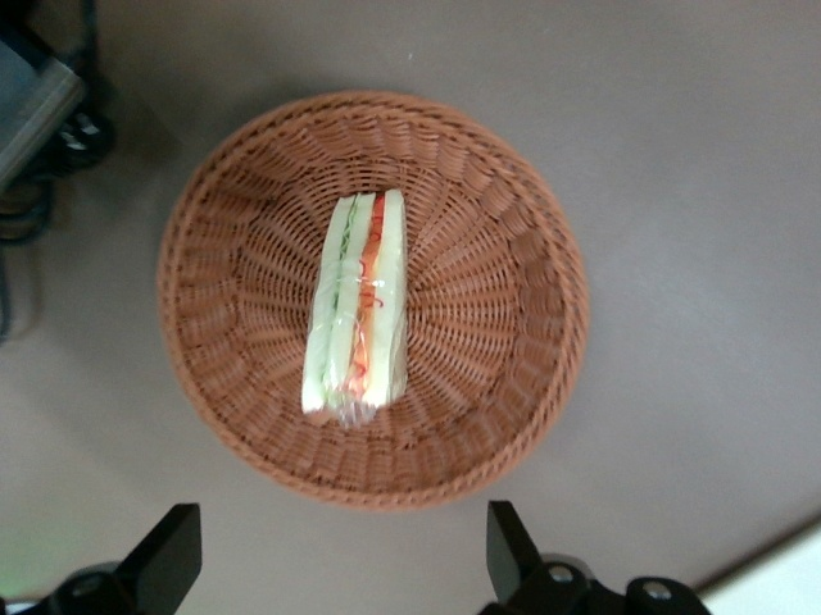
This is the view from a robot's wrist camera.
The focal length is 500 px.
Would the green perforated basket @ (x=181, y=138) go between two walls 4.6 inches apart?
I can't find the green perforated basket in this picture.
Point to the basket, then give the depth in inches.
(x=515, y=410), 14 inches
